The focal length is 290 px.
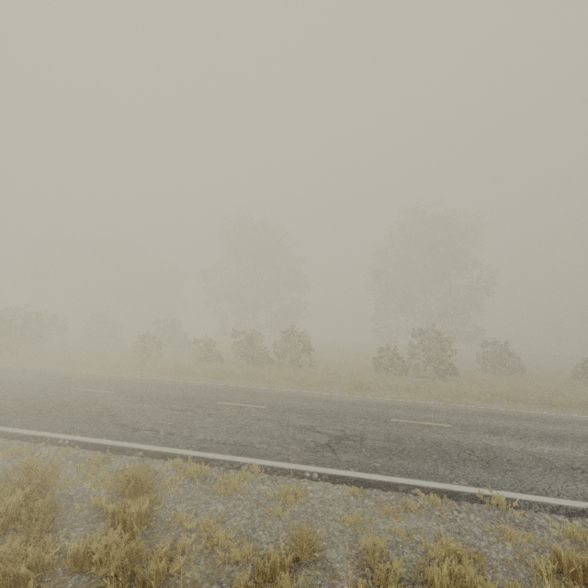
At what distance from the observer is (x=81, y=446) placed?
6.73 metres

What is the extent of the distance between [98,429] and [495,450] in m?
10.0

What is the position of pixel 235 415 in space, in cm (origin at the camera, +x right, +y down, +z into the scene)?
(-178, 371, 895)

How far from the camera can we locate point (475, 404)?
41.9 feet

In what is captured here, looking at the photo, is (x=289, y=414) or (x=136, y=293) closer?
(x=289, y=414)

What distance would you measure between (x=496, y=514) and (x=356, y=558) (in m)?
2.86

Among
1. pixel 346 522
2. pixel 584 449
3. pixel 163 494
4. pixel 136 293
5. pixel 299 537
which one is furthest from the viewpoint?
pixel 136 293

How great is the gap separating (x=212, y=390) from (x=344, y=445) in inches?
265

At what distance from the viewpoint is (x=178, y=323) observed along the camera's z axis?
29.7 meters

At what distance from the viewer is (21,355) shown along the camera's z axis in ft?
61.2

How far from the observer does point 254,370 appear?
59.2 ft

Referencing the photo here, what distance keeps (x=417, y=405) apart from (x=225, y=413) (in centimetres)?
746

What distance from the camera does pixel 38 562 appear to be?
343 cm

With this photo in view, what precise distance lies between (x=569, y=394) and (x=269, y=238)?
29905 mm

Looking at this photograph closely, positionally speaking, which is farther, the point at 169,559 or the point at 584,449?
the point at 584,449

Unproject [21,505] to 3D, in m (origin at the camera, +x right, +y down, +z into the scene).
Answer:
(-4.08, 3.17, 4.40)

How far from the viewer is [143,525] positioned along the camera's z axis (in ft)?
14.3

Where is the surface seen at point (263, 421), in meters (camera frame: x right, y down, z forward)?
(-0.90, 3.72, 8.59)

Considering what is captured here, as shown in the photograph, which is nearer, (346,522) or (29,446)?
(346,522)

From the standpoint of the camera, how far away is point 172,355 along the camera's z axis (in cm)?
2381

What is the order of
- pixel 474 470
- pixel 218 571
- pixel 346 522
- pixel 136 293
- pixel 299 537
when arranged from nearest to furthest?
1. pixel 218 571
2. pixel 299 537
3. pixel 346 522
4. pixel 474 470
5. pixel 136 293

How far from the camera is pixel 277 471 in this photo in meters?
6.02
